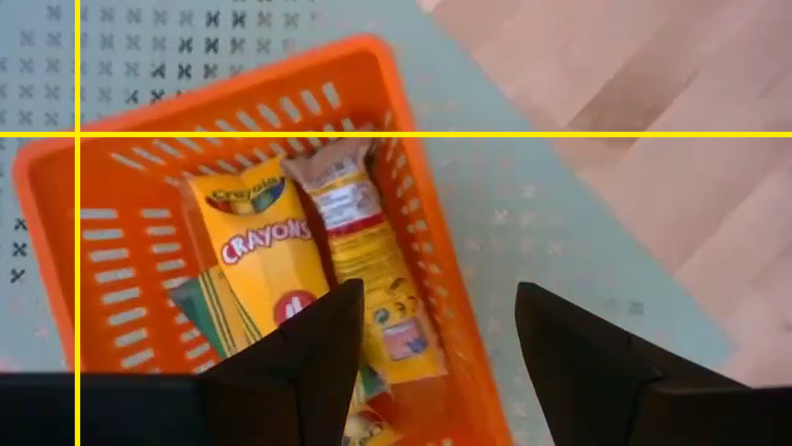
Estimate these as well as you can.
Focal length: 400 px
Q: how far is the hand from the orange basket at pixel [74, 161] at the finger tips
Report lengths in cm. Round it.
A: 11 centimeters
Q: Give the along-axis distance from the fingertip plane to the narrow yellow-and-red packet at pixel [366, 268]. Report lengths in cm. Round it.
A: 3 centimeters
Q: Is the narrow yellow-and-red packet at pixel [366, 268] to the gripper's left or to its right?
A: left
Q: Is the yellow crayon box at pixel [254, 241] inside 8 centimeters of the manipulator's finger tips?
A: yes
